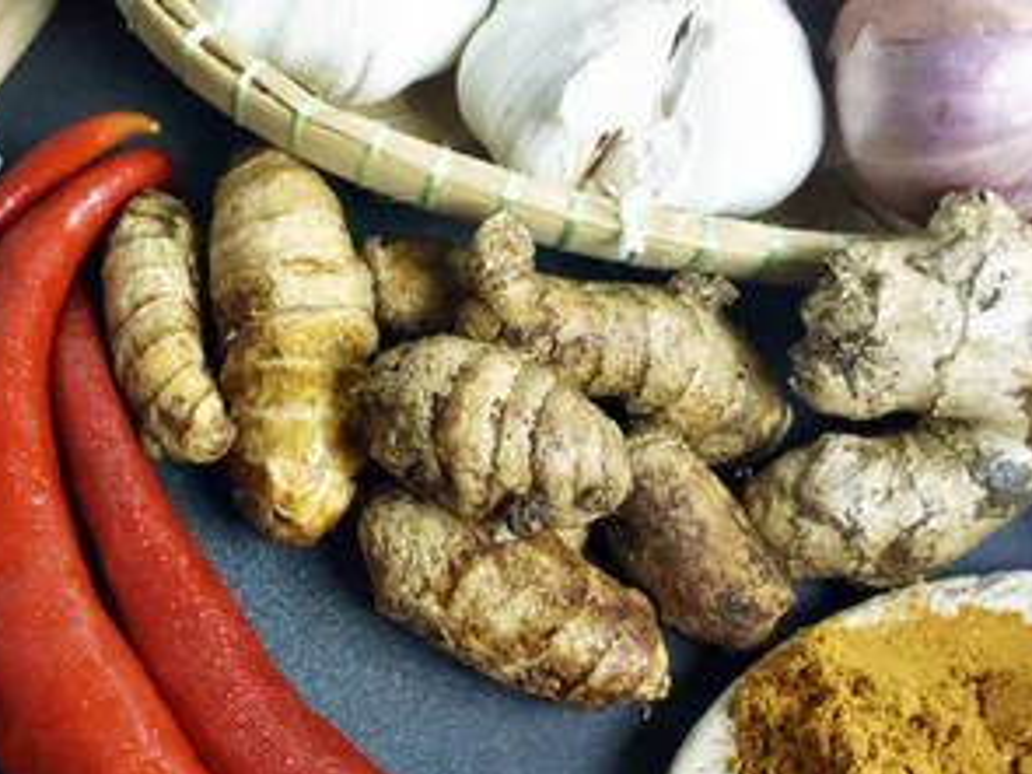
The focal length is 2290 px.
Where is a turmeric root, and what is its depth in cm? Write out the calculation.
Pixel: (288, 344)
Endpoints: (271, 148), (302, 544)
Span in pixels = √((302 − 271)² + (544 − 148)²) = 397 px
Actual span ≈ 5.5 cm
Depth = focal length × actual span / span in pixels = 2290 × 5.5 / 397 = 31.7 cm
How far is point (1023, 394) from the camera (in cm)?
31.6
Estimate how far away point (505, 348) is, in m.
0.314
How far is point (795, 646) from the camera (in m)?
0.324
